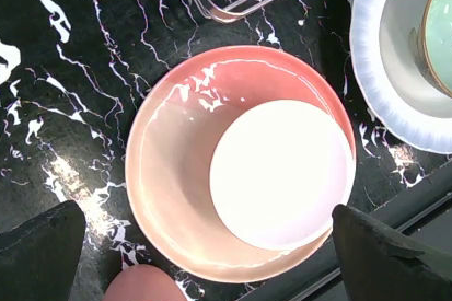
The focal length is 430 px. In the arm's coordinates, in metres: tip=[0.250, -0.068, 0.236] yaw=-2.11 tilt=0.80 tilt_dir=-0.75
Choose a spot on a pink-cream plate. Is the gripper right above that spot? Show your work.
Pink-cream plate: pixel (171, 172)
Going straight down, the gripper lands at: (156, 154)
Error right in the picture ≈ 0.012 m
Error up in the picture ≈ -0.015 m
Picture right, in the arm's axes = (cos(yaw), sin(yaw)) = (cos(-2.11), sin(-2.11)) = (-0.513, -0.858)
Picture up, in the arm's axes = (-sin(yaw), cos(yaw)) = (0.858, -0.513)
Move = error right · picture right + error up · picture up = 0.012 · (-0.513, -0.858) + (-0.015) · (0.858, -0.513) = (-0.019, -0.003) m
Goal = tip + move = (0.250, -0.068) + (-0.019, -0.003) = (0.231, -0.071) m
Distance to move = √((-0.019)² + (-0.003)²) = 0.019 m
Lined up (within 0.02 m)? 0.019 < 0.02, so yes
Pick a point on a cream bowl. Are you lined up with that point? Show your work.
Cream bowl: pixel (279, 172)
Going straight down, the gripper lands at: (156, 154)
Error right in the picture ≈ 0.092 m
Error up in the picture ≈ -0.010 m
Picture right, in the arm's axes = (cos(yaw), sin(yaw)) = (cos(-2.11), sin(-2.11)) = (-0.513, -0.858)
Picture up, in the arm's axes = (-sin(yaw), cos(yaw)) = (0.858, -0.513)
Move = error right · picture right + error up · picture up = 0.092 · (-0.513, -0.858) + (-0.010) · (0.858, -0.513) = (-0.056, -0.074) m
Goal = tip + move = (0.250, -0.068) + (-0.056, -0.074) = (0.194, -0.142) m
Distance to move = √((-0.056)² + (-0.074)²) = 0.093 m
Lined up (within 0.02 m)? 0.093 ≥ 0.02, so no
